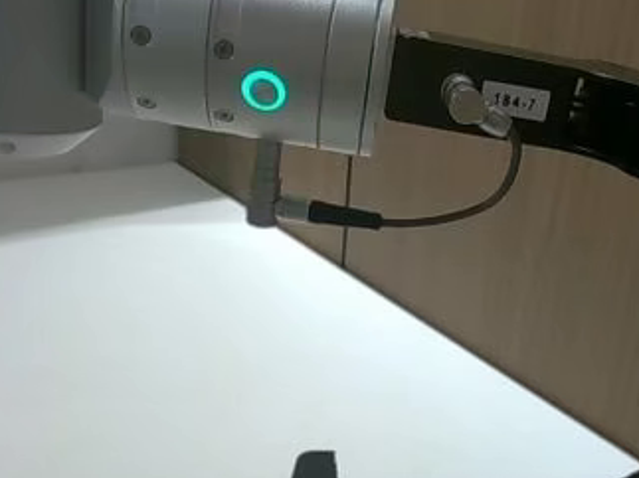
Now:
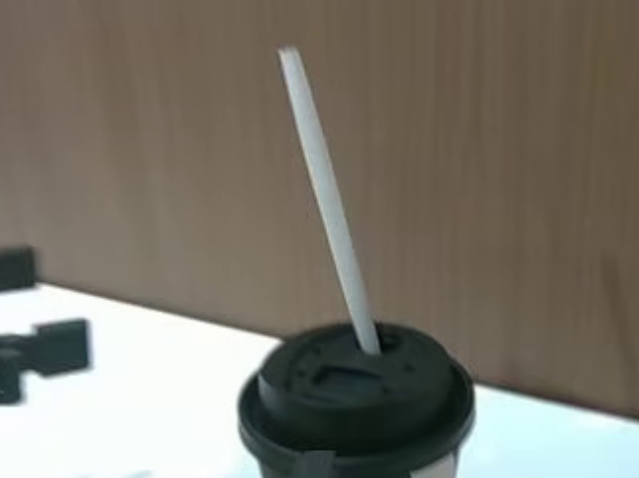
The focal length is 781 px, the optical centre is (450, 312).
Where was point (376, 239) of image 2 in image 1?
out of view
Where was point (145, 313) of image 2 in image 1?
[464, 348]
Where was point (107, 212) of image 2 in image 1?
[456, 252]
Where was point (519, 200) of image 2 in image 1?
out of view
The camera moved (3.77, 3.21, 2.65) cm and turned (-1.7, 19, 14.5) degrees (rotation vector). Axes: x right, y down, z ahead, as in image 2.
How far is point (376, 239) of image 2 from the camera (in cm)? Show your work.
Same point in image 1: out of view, so can't triangulate
Depth by eye ≈ 46.9 cm
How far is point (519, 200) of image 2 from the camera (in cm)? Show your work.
Same point in image 1: out of view, so can't triangulate
Depth by eye ≈ 41.9 cm
